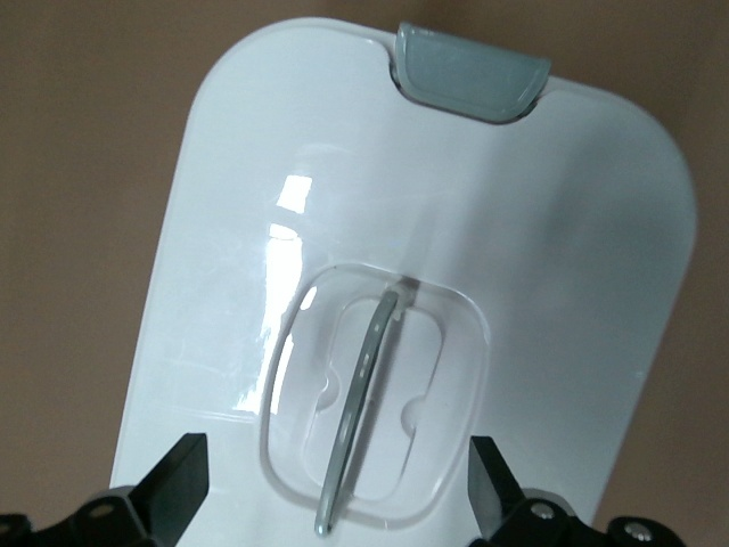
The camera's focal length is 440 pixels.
The spot at pixel 31,115 appears at a camera distance of 34.7 centimetres.
Between the spot at pixel 59,381 and the spot at pixel 325,119, the lens is nearest to the spot at pixel 325,119.
The distance of the spot at pixel 325,119 from the spot at pixel 371,90 is about 2.6 centimetres.
The segment joining the spot at pixel 89,480 and the spot at pixel 224,38 has a length of 39.2 centimetres.
The spot at pixel 224,38 is at a depth of 33.2 centimetres.
